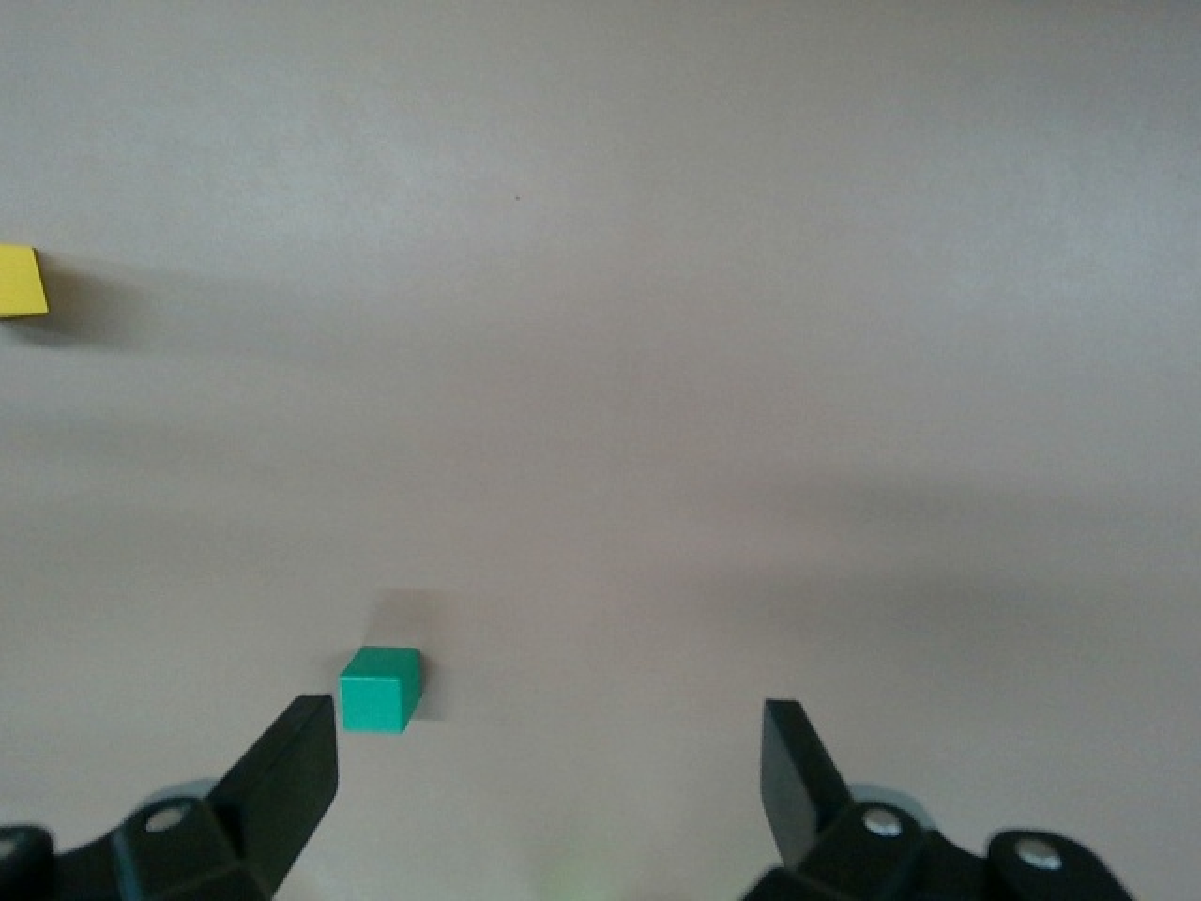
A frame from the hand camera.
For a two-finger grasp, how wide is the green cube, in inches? around 2.4 inches
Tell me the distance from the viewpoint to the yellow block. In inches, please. around 21.0 inches
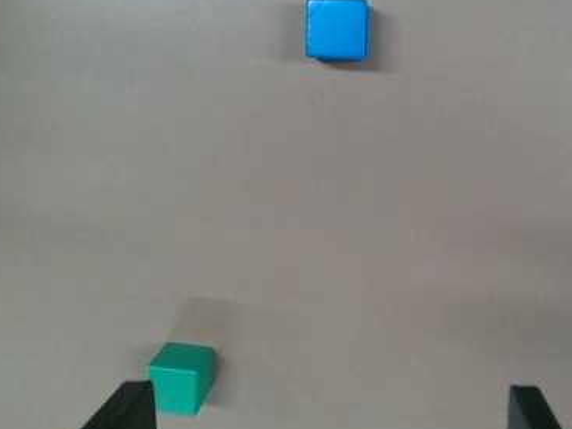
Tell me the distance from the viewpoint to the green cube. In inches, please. around 22.4 inches
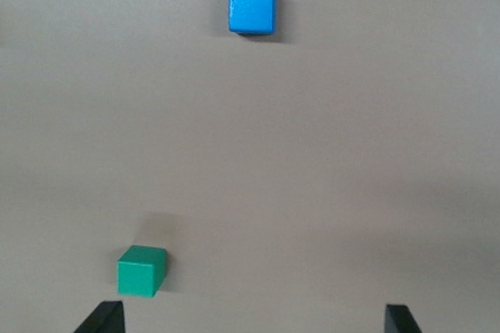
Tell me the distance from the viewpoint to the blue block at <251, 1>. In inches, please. around 19.4 inches
